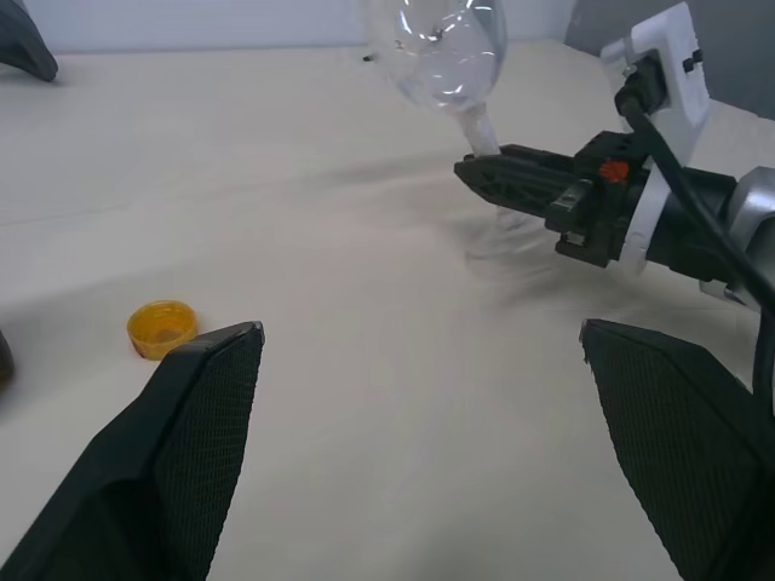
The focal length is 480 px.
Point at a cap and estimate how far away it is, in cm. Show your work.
Pixel: (164, 328)
Edge pixels: (132, 345), (190, 308)
Size in pixels = √((190 − 132)² + (345 − 308)²) = 69 px
Real size ≈ 3.4 cm
Depth = focal length × real size / size in pixels = 480 × 3.4 / 69 = 23.7 cm
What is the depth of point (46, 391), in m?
0.217
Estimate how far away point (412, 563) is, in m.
0.174
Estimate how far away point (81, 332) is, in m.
0.244
